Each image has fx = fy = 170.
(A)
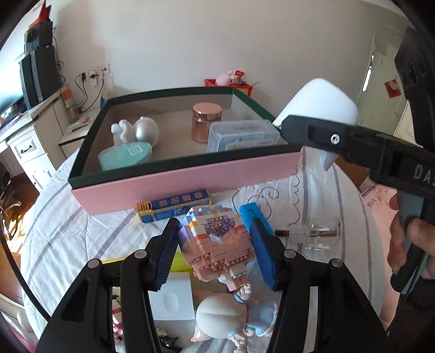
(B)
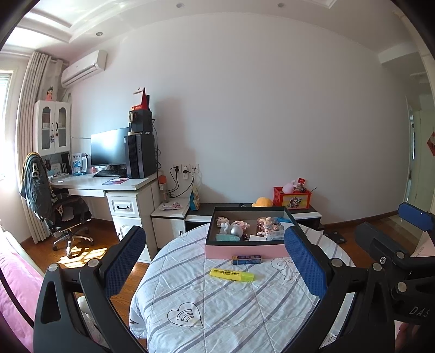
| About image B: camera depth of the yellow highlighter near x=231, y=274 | 13.5in |
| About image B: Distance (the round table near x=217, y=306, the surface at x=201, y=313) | 1.5in |
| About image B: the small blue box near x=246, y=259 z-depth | 15.4in |
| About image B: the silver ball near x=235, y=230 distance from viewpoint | 19.4in |
